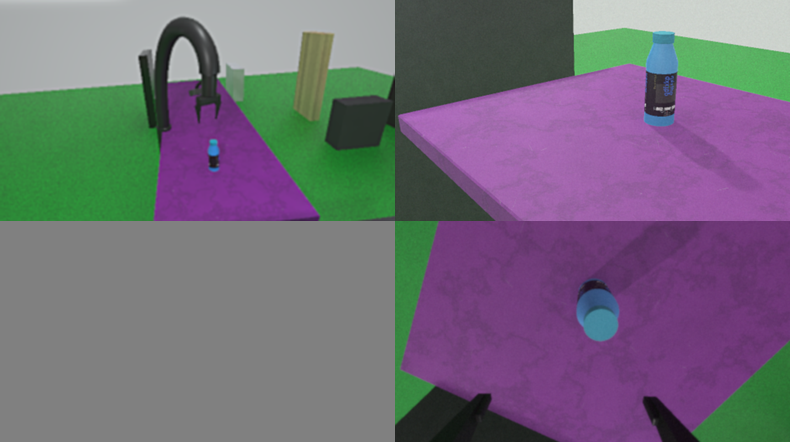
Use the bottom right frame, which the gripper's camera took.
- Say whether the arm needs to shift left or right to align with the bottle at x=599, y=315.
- The bottle at x=599, y=315? right.
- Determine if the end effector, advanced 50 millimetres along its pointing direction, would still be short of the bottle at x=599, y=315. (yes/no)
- yes
